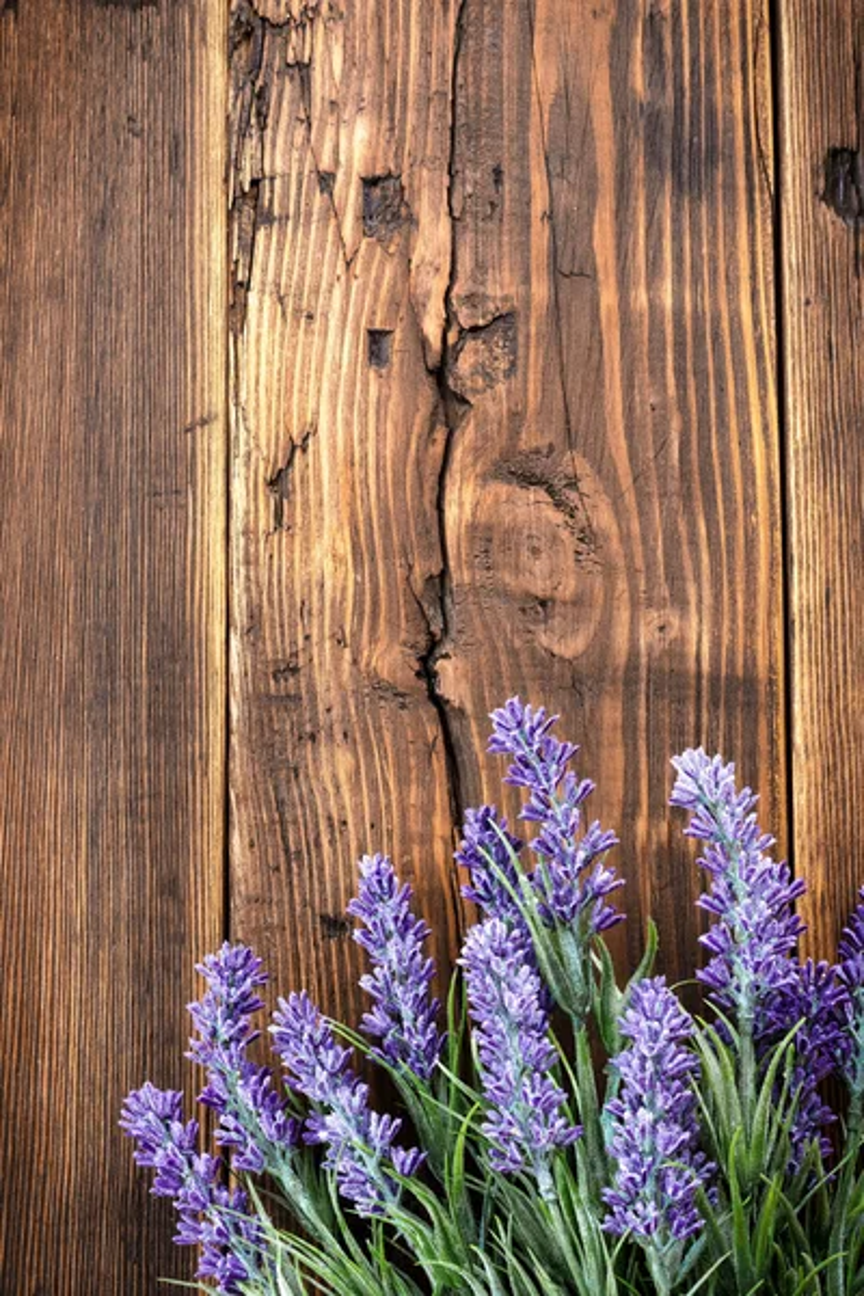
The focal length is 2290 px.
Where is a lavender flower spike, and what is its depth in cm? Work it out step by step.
Location: (655, 1130)
Endpoints: (655, 977), (659, 1288)
Size in the image = √((659 - 655)² + (1288 - 977)²) = 311 px
Real size ≈ 7.3 cm
Distance from the camera = focal length × real size / size in the image = 2290 × 7.3 / 311 = 53.8 cm
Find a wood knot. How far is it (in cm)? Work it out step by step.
Location: (484, 357)
Endpoints: (456, 394), (515, 316)
Size in the image = √((515 - 456)² + (394 - 316)²) = 98 px
Real size ≈ 2.9 cm
Distance from the camera = focal length × real size / size in the image = 2290 × 2.9 / 98 = 67.8 cm
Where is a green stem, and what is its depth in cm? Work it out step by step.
Location: (590, 1113)
Endpoints: (579, 1022), (599, 1204)
Size in the image = √((599 - 579)² + (1204 - 1022)²) = 183 px
Real size ≈ 4.6 cm
Distance from the camera = focal length × real size / size in the image = 2290 × 4.6 / 183 = 57.6 cm
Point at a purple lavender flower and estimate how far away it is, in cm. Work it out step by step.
Location: (739, 893)
Endpoints: (700, 748), (759, 1035)
Size in the image = √((759 - 700)² + (1035 - 748)²) = 293 px
Real size ≈ 7.4 cm
Distance from the camera = focal length × real size / size in the image = 2290 × 7.4 / 293 = 57.8 cm
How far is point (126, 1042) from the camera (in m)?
0.695
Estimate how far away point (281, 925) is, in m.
0.671
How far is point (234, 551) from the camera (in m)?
0.688
